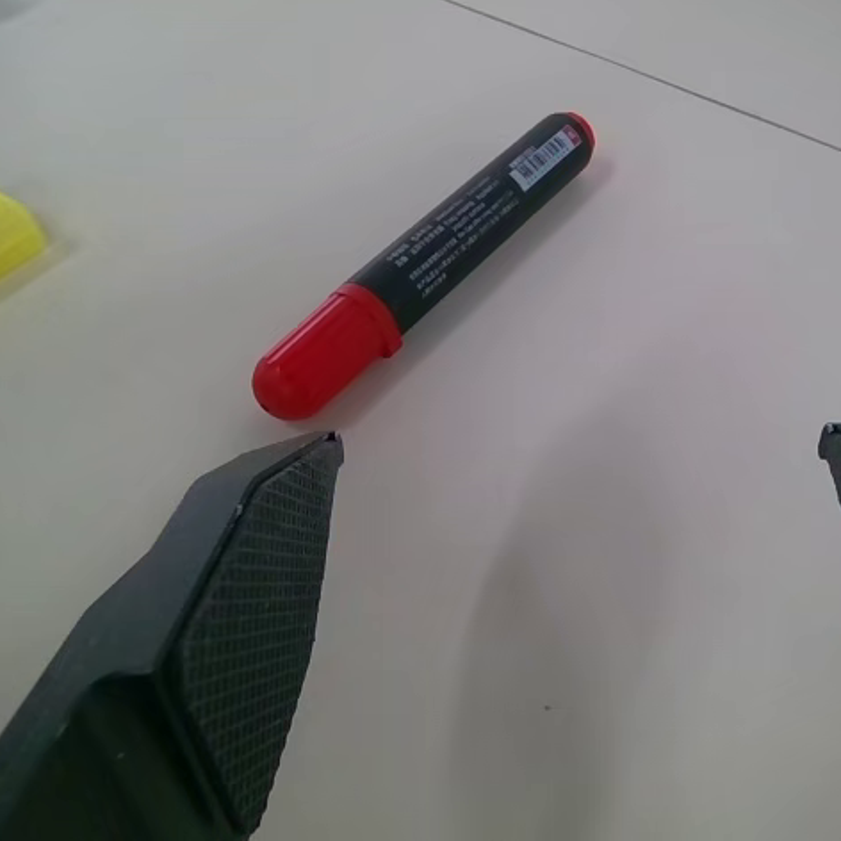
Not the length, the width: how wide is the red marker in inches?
0.7 inches
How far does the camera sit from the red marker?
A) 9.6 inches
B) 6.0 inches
B) 6.0 inches
